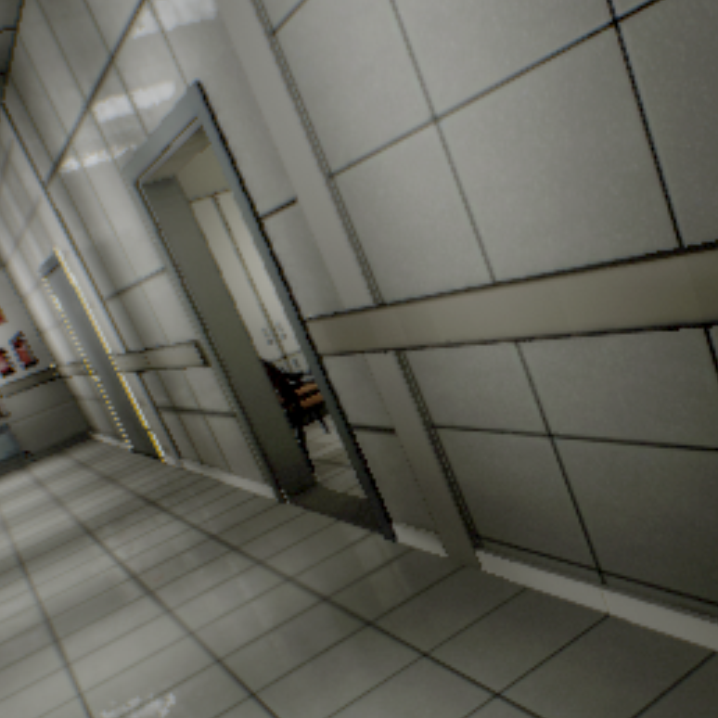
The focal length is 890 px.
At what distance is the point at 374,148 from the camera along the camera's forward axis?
2.99 metres

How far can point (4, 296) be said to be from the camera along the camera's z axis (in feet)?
46.2

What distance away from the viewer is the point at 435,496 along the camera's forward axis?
3.67 metres

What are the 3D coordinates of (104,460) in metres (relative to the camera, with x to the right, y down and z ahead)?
(-2.86, 1.27, 11.39)

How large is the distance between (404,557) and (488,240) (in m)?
1.95

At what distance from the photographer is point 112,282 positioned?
7.79 meters

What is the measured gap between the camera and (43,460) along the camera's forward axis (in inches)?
546

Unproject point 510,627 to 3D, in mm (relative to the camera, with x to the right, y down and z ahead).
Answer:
(524, 936, 2983)

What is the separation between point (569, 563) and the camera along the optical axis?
2.93 metres

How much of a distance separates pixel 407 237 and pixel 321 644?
5.36 feet

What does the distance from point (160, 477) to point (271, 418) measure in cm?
324

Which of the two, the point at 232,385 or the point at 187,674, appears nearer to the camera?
the point at 187,674

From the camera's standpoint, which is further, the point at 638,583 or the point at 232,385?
the point at 232,385

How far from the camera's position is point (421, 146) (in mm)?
2722

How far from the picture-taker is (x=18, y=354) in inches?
548

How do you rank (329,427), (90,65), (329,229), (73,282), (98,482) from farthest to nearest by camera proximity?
1. (98,482)
2. (73,282)
3. (329,427)
4. (90,65)
5. (329,229)

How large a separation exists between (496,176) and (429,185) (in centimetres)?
37

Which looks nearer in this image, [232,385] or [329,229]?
[329,229]

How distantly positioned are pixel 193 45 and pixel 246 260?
4305 millimetres

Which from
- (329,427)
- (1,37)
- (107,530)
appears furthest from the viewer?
(329,427)

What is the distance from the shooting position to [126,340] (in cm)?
844

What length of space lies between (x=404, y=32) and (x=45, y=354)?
41.0ft

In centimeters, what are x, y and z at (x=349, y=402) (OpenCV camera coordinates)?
(-2, 21, 419)
